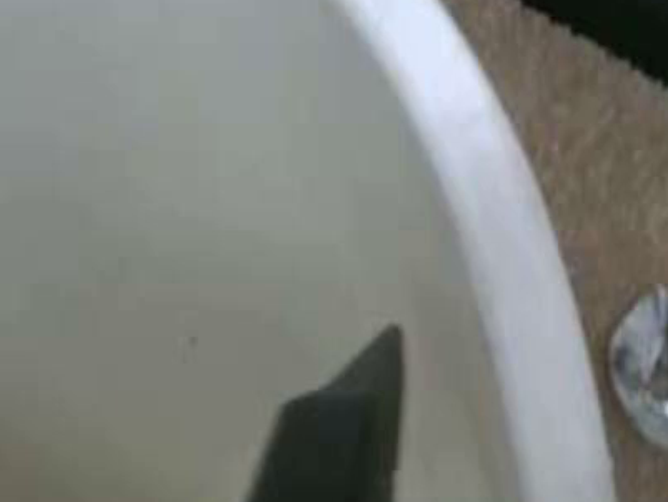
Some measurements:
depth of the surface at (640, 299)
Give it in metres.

0.365 m.

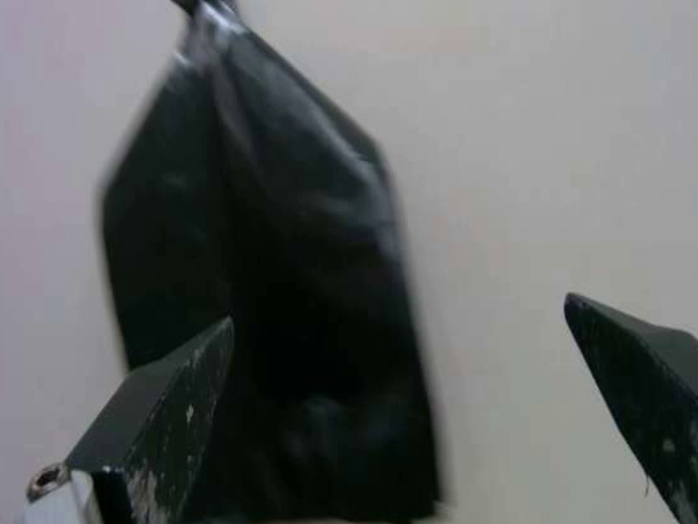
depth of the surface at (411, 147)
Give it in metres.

0.372 m.

